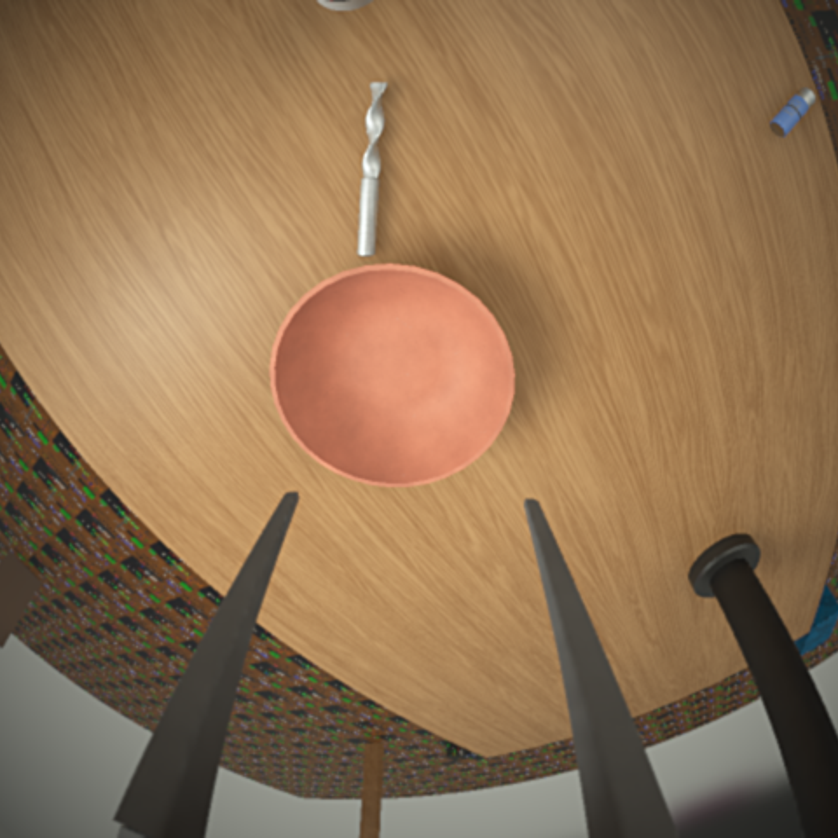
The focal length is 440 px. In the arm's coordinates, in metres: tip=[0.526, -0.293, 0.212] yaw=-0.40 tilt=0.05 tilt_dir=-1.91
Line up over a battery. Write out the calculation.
Battery: at (793, 112)
Where the gripper would land: (421, 350)
Error right in the image ~ 0.245 m
Error up in the image ~ 0.203 m
Image right, in the arm's axes = (cos(yaw), sin(yaw)) = (cos(-0.40), sin(-0.40)) = (0.921, -0.389)
Image up, in the arm's axes = (-sin(yaw), cos(yaw)) = (0.389, 0.921)
Move = error right * image right + error up * image up = 0.245 * (0.921, -0.389) + 0.203 * (0.389, 0.921) = (0.305, 0.092) m
Target = tip + move = (0.526, -0.293) + (0.305, 0.092) = (0.831, -0.201) m
Length of the move = sqrt(0.305**2 + 0.092**2) = 0.319 m
Lined up to begin with (within 0.02 m)? 0.319 >= 0.02, so no
